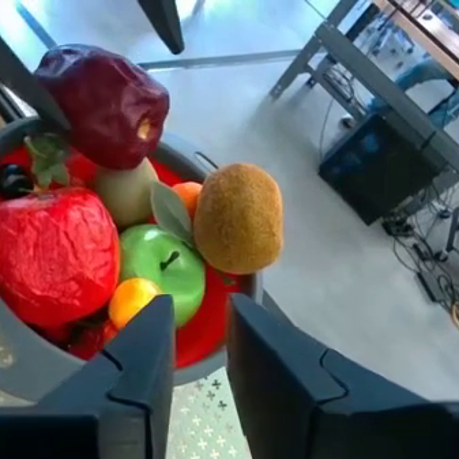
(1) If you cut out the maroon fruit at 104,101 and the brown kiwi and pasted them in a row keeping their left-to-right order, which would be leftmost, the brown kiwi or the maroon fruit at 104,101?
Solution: the maroon fruit
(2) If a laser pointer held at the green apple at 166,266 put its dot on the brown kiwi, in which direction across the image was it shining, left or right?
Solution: right
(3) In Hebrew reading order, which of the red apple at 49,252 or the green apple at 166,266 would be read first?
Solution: the green apple
